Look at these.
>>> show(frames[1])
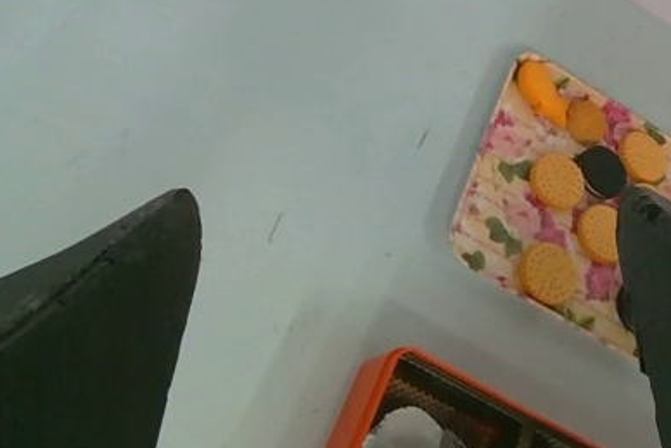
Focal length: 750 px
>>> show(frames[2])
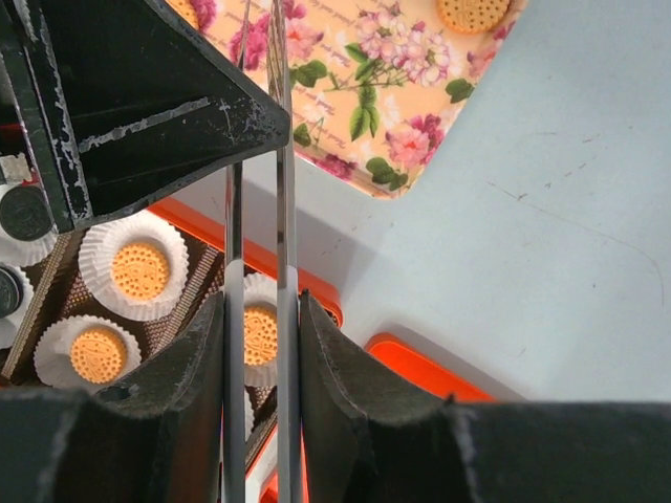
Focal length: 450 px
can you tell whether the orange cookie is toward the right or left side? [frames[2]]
left
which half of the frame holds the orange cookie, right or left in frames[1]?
right
